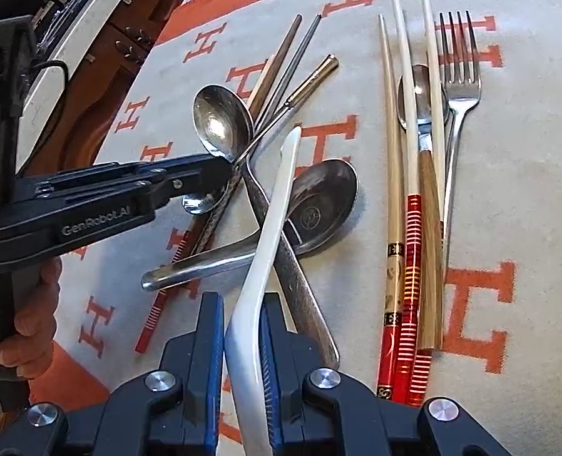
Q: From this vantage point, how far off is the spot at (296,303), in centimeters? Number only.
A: 18.6
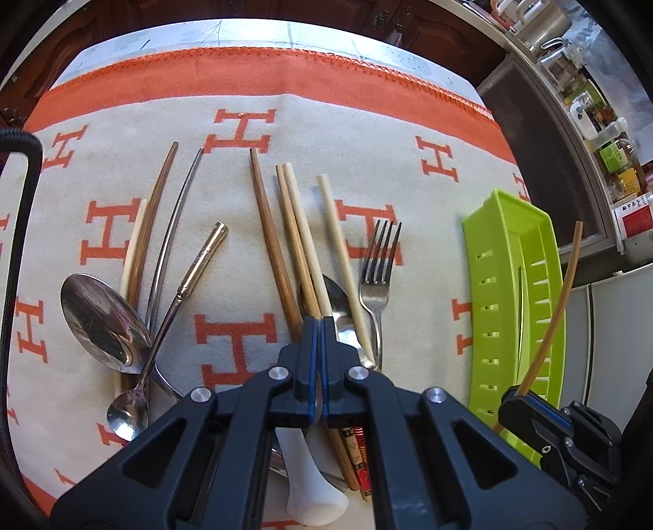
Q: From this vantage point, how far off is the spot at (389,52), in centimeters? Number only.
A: 26.1
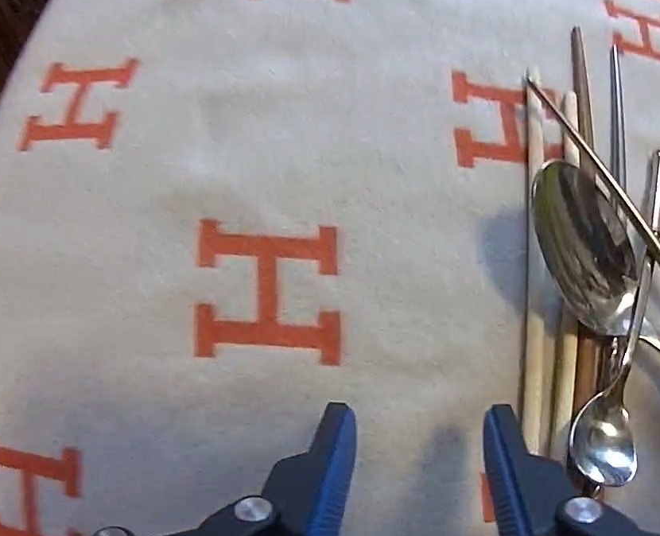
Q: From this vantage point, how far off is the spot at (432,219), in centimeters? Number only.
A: 16.2
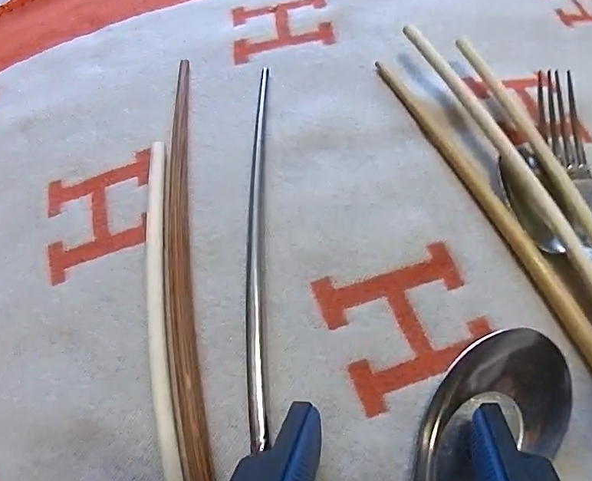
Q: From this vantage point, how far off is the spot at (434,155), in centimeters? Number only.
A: 16.7
